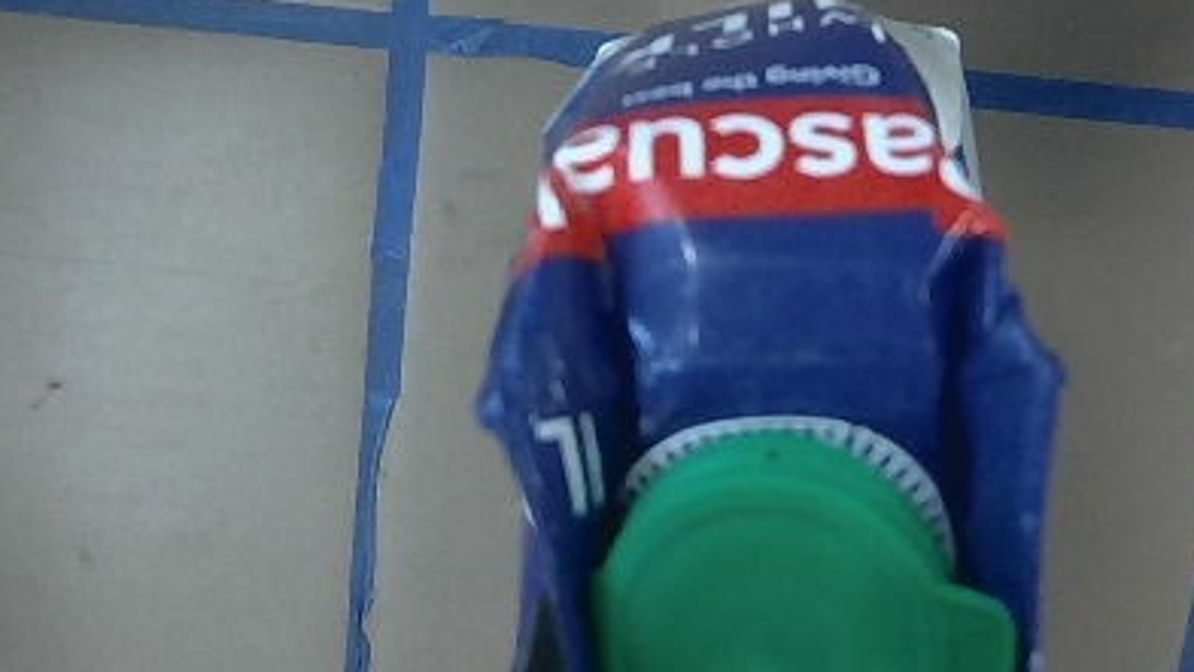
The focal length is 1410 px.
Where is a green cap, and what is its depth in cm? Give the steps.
Position in the image: (803, 670)
Edge pixels: (599, 642), (1002, 606)
Size in the image = √((1002 − 599)² + (642 − 606)²) = 405 px
Physical size ≈ 3.4 cm
Depth = focal length × physical size / size in the image = 1410 × 3.4 / 405 = 11.8 cm
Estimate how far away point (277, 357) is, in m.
0.394
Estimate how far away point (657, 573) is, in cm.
11.8
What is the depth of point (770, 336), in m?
0.126
